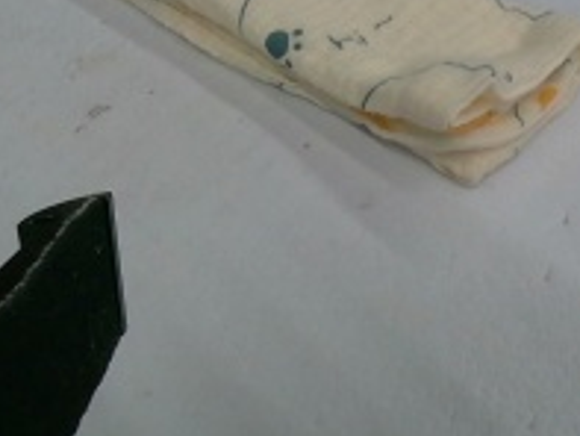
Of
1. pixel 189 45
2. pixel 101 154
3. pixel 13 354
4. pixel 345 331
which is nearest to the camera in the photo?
pixel 13 354

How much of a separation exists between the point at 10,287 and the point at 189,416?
0.095m

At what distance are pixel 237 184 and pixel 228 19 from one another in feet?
0.205

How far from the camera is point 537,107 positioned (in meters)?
0.187

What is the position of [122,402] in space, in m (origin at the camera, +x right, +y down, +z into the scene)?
(-0.042, 0.047, 0.165)

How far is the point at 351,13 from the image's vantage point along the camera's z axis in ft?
0.698

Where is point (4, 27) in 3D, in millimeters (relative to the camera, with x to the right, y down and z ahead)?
(-126, -84, 284)

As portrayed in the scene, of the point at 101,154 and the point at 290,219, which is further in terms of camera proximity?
the point at 101,154

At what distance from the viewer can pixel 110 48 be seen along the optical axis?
259mm

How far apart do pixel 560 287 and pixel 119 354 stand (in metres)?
0.117

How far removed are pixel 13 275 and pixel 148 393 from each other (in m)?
0.096

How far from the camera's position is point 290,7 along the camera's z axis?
0.216m

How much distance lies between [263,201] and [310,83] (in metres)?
0.041

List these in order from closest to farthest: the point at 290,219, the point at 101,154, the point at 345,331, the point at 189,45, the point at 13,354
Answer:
the point at 13,354
the point at 345,331
the point at 290,219
the point at 101,154
the point at 189,45

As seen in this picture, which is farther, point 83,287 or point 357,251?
point 357,251

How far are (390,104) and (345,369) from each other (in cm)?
7.3

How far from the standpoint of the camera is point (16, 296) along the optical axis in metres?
0.073

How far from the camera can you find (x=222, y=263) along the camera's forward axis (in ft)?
0.607

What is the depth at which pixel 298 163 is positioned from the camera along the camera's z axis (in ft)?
0.668

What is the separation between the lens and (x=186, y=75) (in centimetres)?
24.0

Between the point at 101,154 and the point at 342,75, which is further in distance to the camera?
the point at 101,154

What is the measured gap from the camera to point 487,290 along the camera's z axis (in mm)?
165

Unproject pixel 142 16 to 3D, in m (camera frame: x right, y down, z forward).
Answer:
(-0.062, -0.086, 0.271)
